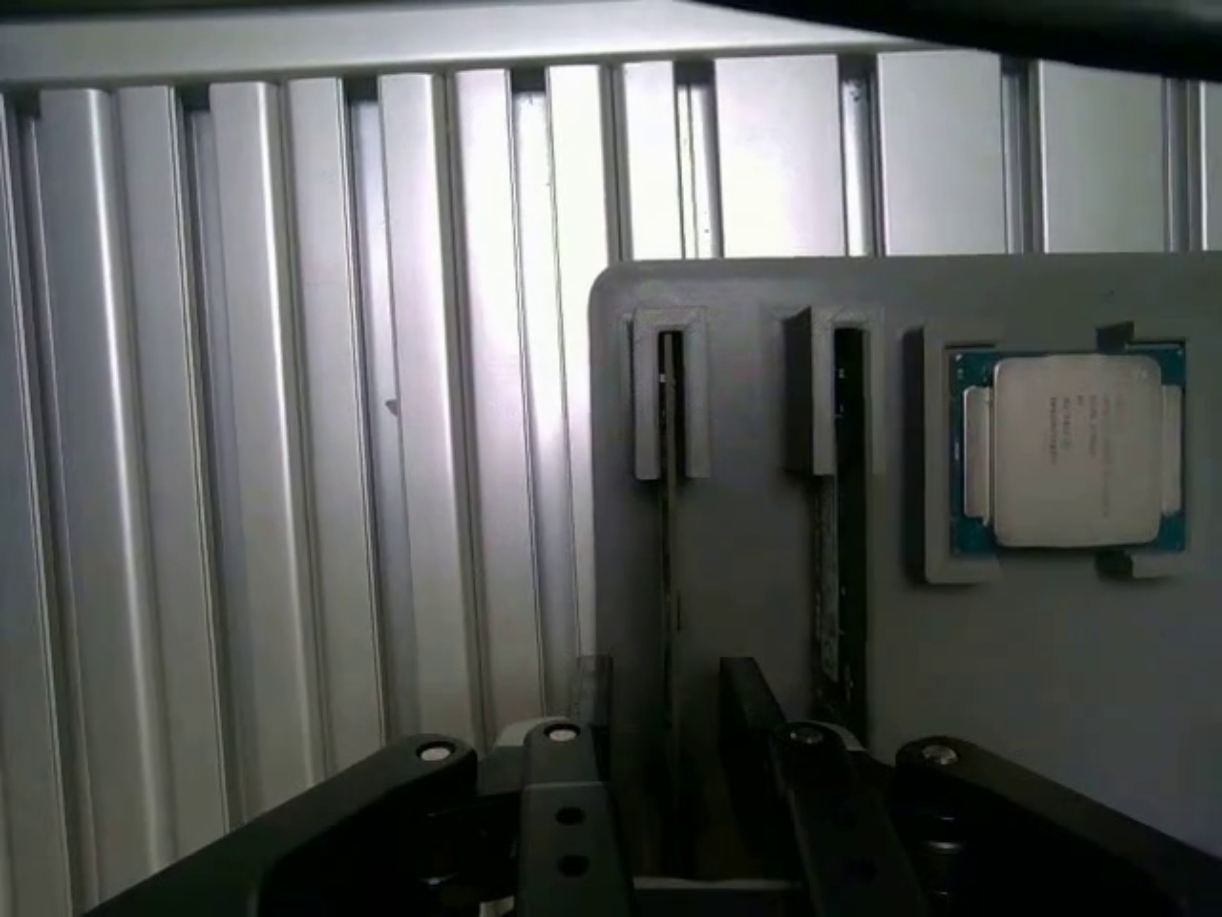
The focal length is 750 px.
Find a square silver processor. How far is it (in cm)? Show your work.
Location: (1079, 447)
Edges: (1078, 356), (1078, 547)
Size in the image = 547 − 356 = 191 px
Actual size ≈ 4.2 cm
Depth = focal length × actual size / size in the image = 750 × 4.2 / 191 = 16.5 cm
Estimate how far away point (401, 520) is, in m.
0.18
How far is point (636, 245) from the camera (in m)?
0.18
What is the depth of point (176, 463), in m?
0.18
